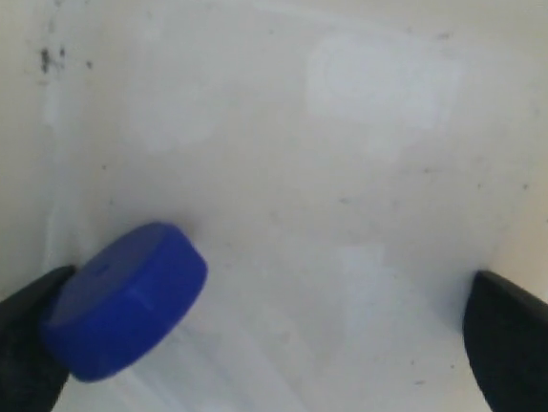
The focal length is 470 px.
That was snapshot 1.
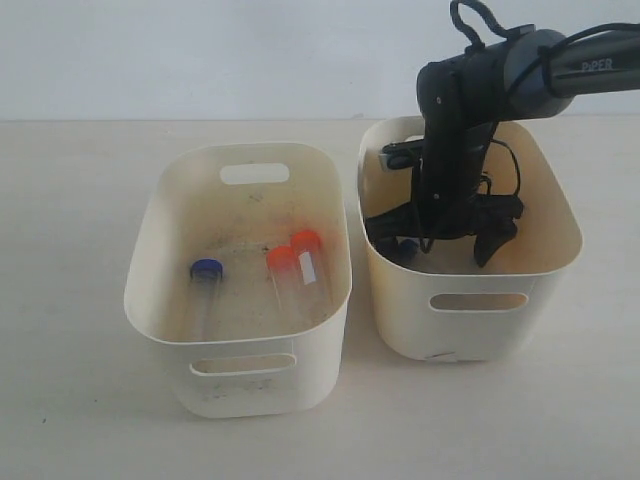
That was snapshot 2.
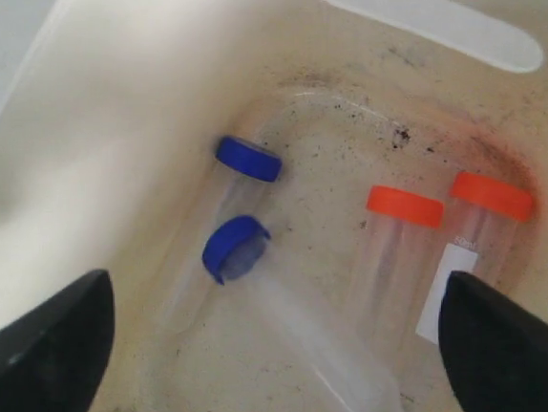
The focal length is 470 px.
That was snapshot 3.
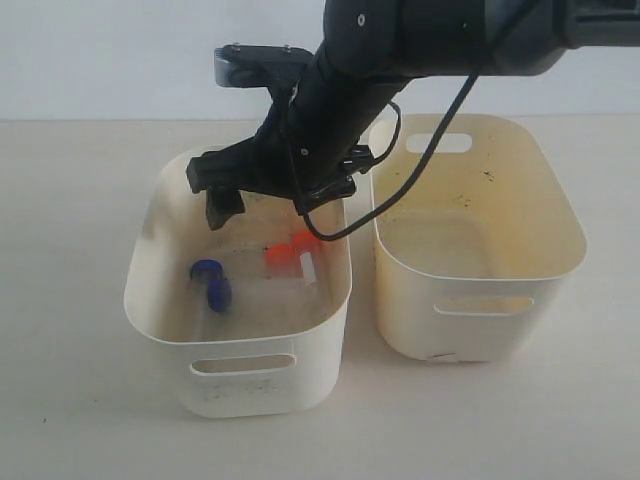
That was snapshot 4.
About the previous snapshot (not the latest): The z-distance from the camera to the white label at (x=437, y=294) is 11.0 cm.
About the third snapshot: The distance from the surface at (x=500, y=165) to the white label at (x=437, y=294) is 13.3 cm.
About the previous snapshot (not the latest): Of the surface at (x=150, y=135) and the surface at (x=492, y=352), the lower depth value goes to the surface at (x=492, y=352).
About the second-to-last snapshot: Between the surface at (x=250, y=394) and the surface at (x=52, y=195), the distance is 14.9 cm.
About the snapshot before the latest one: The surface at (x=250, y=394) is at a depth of 25.6 cm.
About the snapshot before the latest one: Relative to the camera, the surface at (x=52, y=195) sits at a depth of 17.0 cm.
